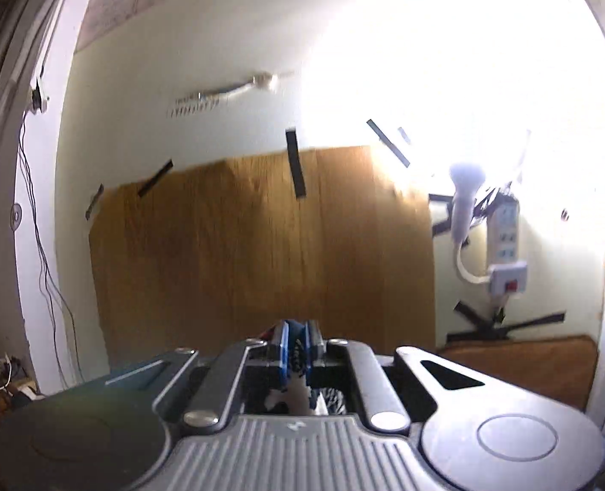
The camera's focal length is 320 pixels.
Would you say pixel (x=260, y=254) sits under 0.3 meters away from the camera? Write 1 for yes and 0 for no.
0
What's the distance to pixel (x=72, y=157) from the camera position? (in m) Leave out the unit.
0.745
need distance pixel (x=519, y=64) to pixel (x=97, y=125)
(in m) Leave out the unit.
1.054
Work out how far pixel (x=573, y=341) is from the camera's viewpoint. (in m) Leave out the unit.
0.371
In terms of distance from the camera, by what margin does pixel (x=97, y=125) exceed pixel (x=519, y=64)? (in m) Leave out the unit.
0.264
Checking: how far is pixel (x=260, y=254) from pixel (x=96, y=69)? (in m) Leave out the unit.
0.892
